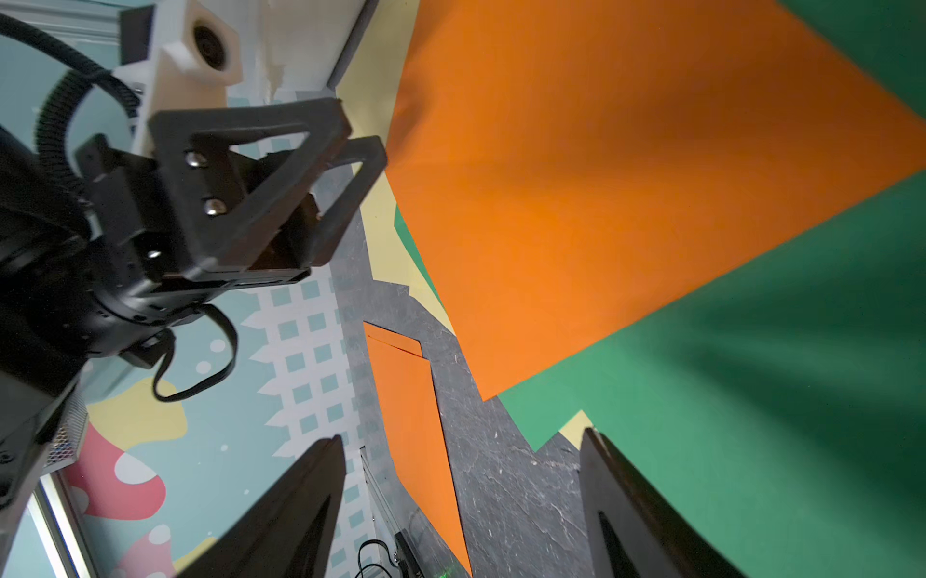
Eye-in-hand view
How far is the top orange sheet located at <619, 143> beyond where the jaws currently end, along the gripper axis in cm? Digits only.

5.2

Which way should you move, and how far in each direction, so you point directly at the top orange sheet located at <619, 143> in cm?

5.3 right; 7.8 up

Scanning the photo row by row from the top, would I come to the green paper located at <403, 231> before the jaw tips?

yes

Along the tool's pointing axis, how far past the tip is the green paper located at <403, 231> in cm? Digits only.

19.1

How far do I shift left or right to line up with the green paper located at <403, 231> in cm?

4.5 left

